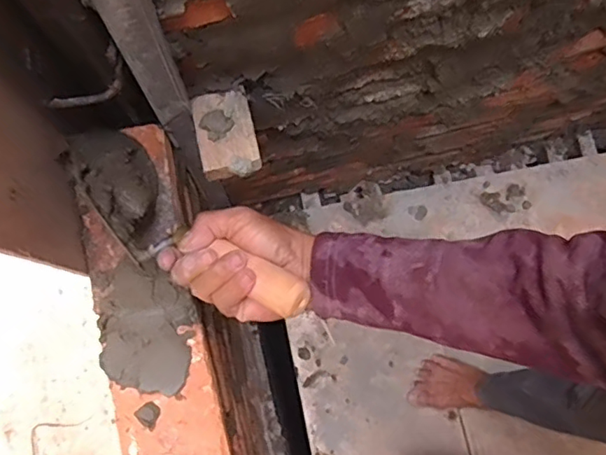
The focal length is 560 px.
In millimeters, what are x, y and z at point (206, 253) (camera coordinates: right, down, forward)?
(-74, 20, 428)

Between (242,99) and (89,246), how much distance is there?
216 mm

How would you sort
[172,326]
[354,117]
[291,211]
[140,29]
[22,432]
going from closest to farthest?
[140,29], [172,326], [354,117], [22,432], [291,211]

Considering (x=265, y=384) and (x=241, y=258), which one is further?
(x=265, y=384)

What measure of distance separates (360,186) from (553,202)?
0.415 meters

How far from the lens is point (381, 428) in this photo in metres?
1.083

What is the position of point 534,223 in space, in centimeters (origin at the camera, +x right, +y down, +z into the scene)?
(49.3, -0.8, 118.3)

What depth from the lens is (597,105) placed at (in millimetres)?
1076

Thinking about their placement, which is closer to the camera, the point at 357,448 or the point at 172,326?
the point at 172,326

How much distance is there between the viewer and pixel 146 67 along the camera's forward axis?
460 mm

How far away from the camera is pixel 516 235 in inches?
15.22

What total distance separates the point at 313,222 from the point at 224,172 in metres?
0.605

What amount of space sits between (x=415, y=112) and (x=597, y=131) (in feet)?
2.203

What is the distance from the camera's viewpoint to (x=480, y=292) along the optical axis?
379 mm

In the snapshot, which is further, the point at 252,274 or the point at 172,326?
the point at 172,326

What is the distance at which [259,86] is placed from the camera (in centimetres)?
60.7

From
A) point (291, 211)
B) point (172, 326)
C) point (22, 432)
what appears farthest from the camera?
point (291, 211)

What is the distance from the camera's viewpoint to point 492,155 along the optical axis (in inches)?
47.86

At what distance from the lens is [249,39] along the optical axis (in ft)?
1.654

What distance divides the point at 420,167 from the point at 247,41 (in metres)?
0.743

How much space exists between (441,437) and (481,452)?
0.082 m

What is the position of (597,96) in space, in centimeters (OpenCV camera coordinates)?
(53.9, -24.0, 102.0)

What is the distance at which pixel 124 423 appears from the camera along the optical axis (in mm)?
528
